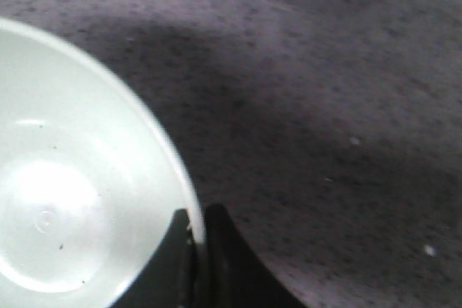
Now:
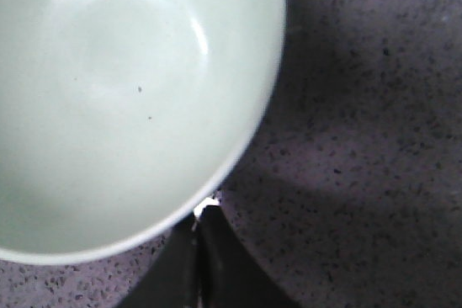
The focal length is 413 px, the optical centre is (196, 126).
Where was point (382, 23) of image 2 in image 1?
hidden
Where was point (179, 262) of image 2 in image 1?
on the gripper
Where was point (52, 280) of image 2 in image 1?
out of view
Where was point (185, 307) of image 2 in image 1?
on the gripper
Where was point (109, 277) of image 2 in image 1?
out of view
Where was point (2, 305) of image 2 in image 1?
out of view
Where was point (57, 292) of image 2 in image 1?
out of view
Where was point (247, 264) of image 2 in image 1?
on the gripper
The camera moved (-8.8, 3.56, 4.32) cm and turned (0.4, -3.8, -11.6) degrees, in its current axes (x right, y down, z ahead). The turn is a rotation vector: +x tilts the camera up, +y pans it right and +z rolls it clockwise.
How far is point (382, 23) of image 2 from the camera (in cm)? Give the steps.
In image 1: hidden, so can't triangulate
Depth ≈ 15.5 cm
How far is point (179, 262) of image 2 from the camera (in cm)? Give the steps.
In image 1: it moves with the camera, so can't triangulate
Depth ≈ 8.4 cm
